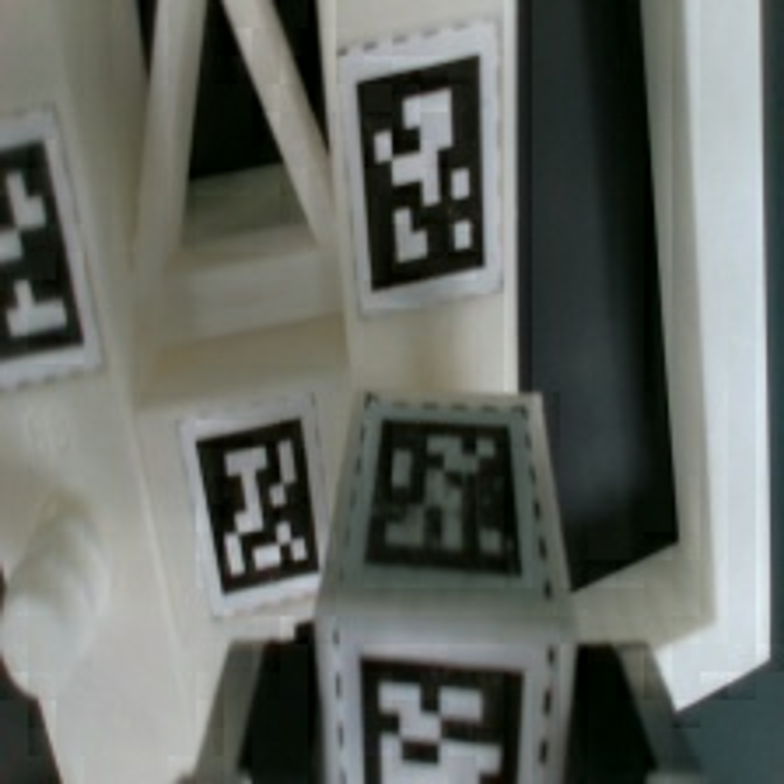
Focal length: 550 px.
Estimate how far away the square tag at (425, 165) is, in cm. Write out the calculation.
Real span ≈ 2.9 cm
Endpoints: (351, 171), (494, 161)
Span in the image = √((494 − 351)² + (171 − 161)²) = 143 px
Distance from the camera = focal length × real span ÷ span in the image = 550 × 2.9 ÷ 143 = 11.2 cm
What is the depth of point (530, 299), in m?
0.202
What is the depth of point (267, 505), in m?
0.128
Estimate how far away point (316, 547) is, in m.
0.131
